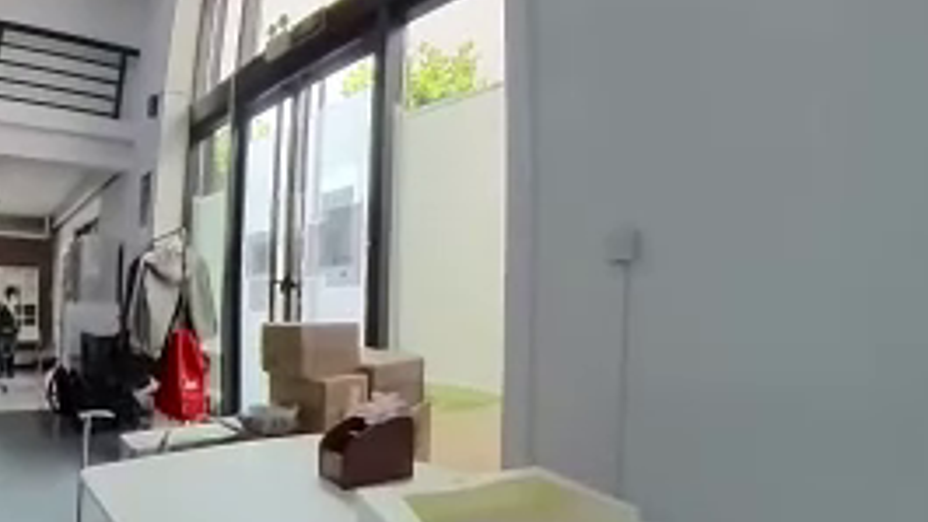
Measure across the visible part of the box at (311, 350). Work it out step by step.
Physical span ≈ 32.6 cm
Edge pixels: (260, 350), (358, 350)
Apparent span = 358 − 260 = 98 px
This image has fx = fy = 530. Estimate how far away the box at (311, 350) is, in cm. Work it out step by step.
Depth = focal length × physical span ÷ apparent span = 530 × 32.6 ÷ 98 = 176.3 cm
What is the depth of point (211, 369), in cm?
365.6
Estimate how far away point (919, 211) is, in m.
0.845
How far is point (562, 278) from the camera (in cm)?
146.4
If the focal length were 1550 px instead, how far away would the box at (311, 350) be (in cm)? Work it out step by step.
Depth = focal length × physical span ÷ apparent span = 1550 × 32.6 ÷ 98 = 515.6 cm
